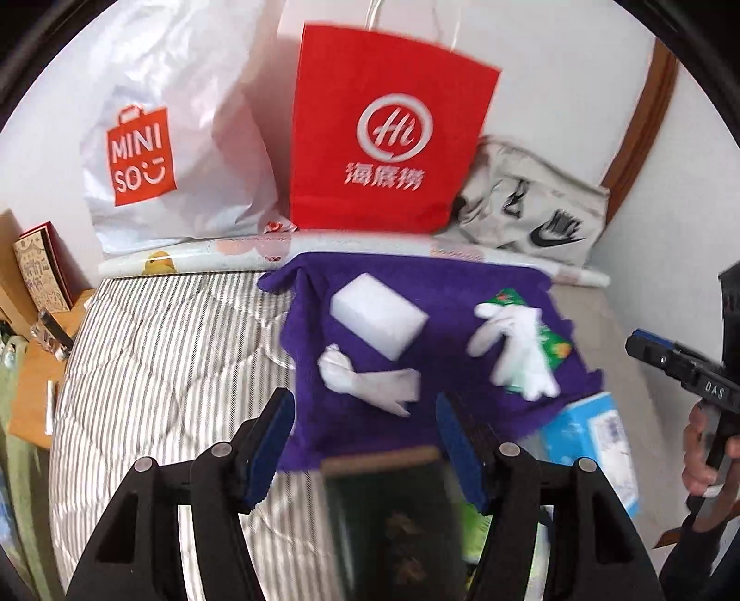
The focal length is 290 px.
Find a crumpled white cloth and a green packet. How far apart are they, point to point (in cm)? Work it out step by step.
Crumpled white cloth: pixel (370, 382), depth ~ 23.6 cm
Green packet: pixel (553, 345), depth ~ 29.9 cm
Offset across the image ~ 23.1 cm
Depth offset = 29.9 - 23.6 = 6.3 cm
Total distance = sqrt(offset across the image**2 + depth offset**2) = sqrt(23.1**2 + 6.3**2) = 23.9 cm
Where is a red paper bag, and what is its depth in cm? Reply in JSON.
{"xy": [384, 134], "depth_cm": 27.2}
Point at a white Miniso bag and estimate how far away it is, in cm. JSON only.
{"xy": [176, 153], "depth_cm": 18.5}
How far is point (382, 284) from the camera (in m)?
0.287
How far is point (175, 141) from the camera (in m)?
0.177
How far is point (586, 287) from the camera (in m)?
0.461
